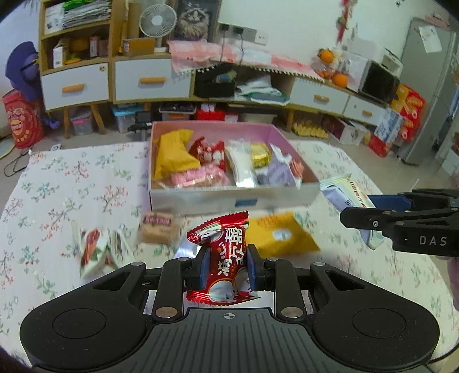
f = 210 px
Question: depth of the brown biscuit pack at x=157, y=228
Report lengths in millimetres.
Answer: 239 mm

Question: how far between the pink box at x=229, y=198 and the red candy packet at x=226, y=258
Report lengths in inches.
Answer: 5.8 in

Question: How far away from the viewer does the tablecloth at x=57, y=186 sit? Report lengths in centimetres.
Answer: 27.1 cm

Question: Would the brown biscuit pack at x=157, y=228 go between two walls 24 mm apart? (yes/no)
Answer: no

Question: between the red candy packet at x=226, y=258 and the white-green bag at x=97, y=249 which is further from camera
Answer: the white-green bag

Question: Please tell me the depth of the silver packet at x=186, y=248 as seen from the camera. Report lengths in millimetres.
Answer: 229 mm

